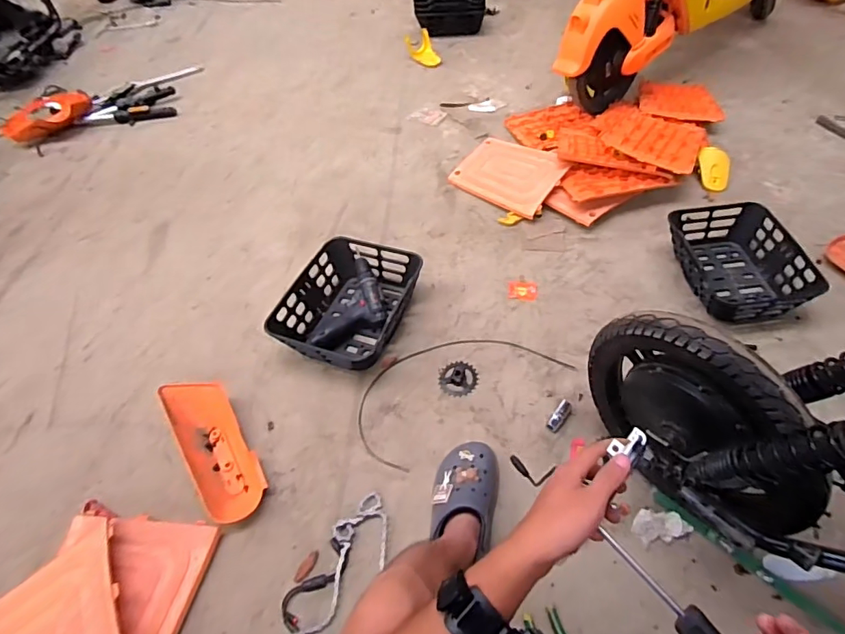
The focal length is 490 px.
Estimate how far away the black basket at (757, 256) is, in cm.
122.4
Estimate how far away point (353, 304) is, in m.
1.109
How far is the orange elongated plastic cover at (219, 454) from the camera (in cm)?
97.5
